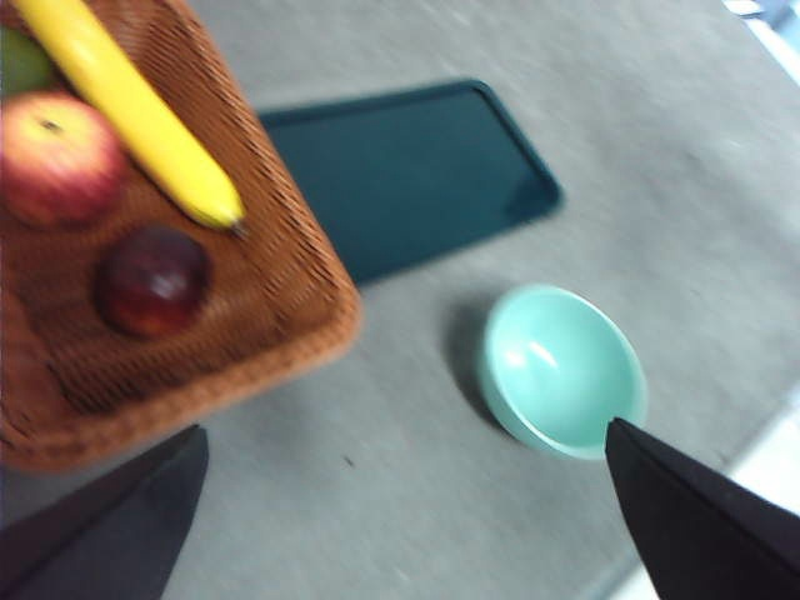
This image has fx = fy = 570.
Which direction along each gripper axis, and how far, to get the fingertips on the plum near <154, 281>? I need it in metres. Measured from the fingertips in the end effector's frame, the plum near <154, 281> lies 0.134 metres to the left, 0.024 metres down and 0.177 metres forward.
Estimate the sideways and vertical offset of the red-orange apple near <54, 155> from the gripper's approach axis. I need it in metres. Shift 0.188 metres to the left and 0.038 metres up.
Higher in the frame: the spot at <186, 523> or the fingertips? In the frame, the fingertips appear higher than the spot at <186, 523>.
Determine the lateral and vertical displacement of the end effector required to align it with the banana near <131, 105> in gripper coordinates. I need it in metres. In the gripper's own frame, pointing the fingers straight at the banana near <131, 105> calls for a shift of 0.173 metres to the left and 0.061 metres up.
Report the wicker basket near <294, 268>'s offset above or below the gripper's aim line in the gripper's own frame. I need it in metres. The TCP, moving up or down in the gripper's frame to center on the wicker basket near <294, 268>, needs to go 0.036 metres down.
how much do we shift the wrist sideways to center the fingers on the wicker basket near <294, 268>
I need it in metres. Should be 0.075 metres to the left.
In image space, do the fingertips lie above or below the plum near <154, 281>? The fingertips appear below the plum near <154, 281> in the picture.
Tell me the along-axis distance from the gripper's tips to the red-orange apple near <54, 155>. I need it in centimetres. Close to 20.3 centimetres.
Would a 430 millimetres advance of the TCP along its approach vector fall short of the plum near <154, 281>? No
